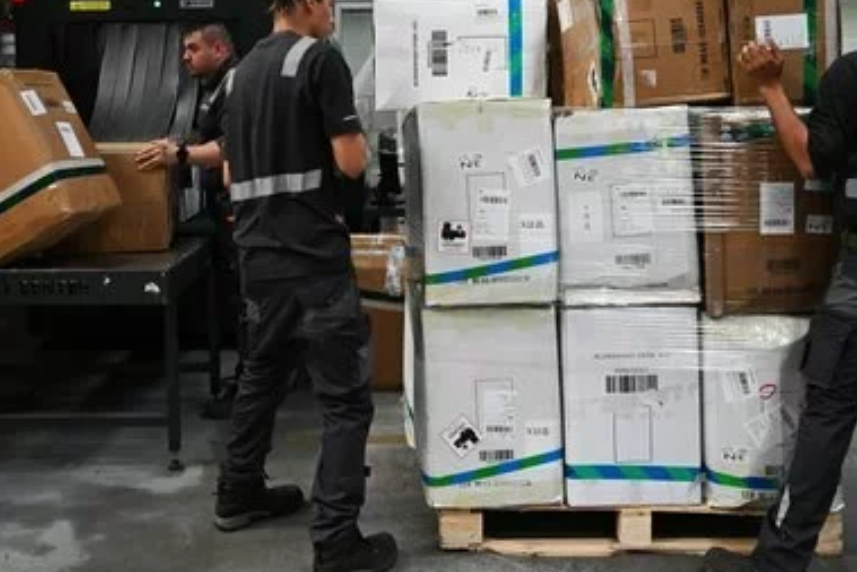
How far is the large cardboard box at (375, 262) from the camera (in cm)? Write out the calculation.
Opposite edges: (378, 233), (378, 295)
Physical span ≈ 29.4 cm
Span in pixels = 295 − 233 = 62 px
Focal length ≈ 1060 px
Depth = focal length × physical span ÷ span in pixels = 1060 × 29.4 ÷ 62 = 502.6 cm
